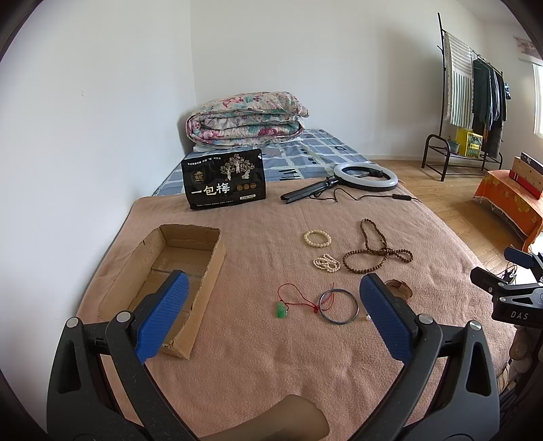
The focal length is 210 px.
Who's closer to the camera, point x=131, y=97 or point x=422, y=295?

point x=422, y=295

quick check: point x=189, y=105 or point x=303, y=385 closer to cam?

point x=303, y=385

Does point x=153, y=284 lie farther from the camera than point x=174, y=150?

nope

Give the depth of point x=237, y=93 relative to the camera.

about 146.6 cm

